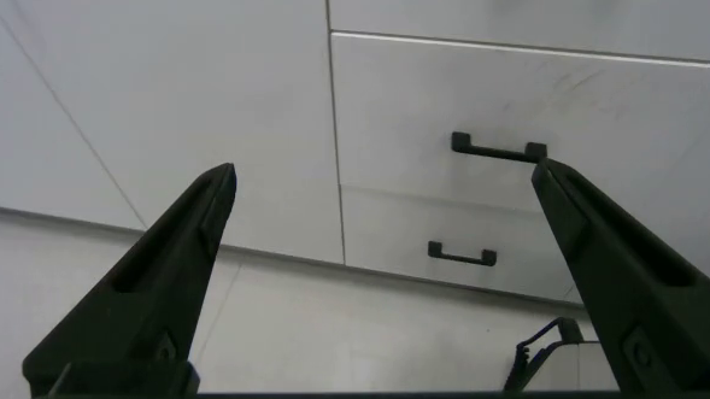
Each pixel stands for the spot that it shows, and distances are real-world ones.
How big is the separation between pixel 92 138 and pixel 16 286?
0.433 metres

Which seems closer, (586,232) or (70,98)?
(586,232)

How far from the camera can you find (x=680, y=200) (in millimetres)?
448

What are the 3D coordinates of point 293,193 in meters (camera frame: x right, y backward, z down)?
(-0.087, -0.568, -0.008)

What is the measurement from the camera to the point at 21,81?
0.516 m

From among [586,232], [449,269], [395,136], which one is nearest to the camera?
[586,232]

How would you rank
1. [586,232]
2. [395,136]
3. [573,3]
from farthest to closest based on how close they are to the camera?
[395,136] → [573,3] → [586,232]

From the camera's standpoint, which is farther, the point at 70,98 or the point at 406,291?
the point at 406,291

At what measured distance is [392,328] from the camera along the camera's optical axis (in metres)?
0.712

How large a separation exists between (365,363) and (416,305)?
0.460 feet

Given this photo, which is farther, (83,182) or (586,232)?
(83,182)

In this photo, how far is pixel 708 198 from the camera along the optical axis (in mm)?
439

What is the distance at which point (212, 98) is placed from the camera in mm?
470

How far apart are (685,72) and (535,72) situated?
0.412ft

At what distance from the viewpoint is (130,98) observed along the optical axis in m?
0.498

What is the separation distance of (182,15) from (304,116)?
0.159m

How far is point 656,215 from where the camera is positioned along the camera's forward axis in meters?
0.469

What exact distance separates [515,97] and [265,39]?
0.848 ft

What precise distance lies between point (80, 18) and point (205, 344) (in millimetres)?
534

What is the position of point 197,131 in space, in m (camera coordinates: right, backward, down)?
(-0.206, -0.518, -0.088)

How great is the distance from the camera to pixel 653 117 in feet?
1.246

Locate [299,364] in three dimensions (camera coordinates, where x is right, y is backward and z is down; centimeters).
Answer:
(-9.5, -68.0, 28.5)

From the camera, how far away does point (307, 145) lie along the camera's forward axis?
19.45 inches
